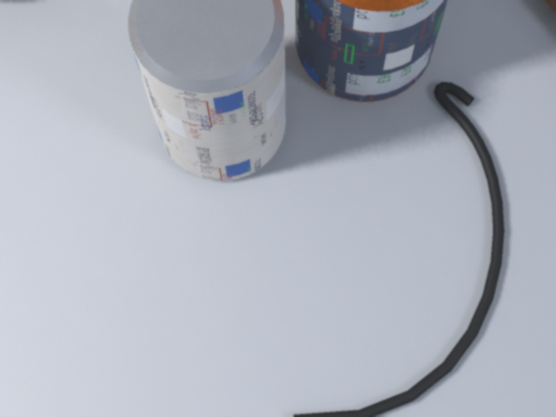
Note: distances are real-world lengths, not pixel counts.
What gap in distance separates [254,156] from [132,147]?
0.235 ft

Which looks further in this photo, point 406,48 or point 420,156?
point 420,156

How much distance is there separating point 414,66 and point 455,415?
17.4 centimetres

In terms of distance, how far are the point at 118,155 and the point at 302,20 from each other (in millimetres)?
121

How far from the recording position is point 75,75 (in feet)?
1.893

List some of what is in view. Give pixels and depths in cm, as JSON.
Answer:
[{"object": "can", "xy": [214, 81], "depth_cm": 44.3}]

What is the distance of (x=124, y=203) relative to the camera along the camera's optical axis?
0.555 meters

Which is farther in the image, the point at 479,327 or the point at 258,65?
the point at 479,327

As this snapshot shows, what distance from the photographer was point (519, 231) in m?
0.549

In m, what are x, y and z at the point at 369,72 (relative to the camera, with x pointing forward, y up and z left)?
(0.530, 0.067, -0.045)

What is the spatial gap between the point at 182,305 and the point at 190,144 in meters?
0.084

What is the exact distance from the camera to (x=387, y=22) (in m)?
0.479

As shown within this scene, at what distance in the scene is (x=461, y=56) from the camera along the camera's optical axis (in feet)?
1.895

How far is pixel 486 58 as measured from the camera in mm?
577

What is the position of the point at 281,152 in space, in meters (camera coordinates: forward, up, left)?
(0.563, 0.029, -0.002)

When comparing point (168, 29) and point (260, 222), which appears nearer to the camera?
point (168, 29)

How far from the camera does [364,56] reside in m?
0.513

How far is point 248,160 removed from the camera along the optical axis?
1.752 feet
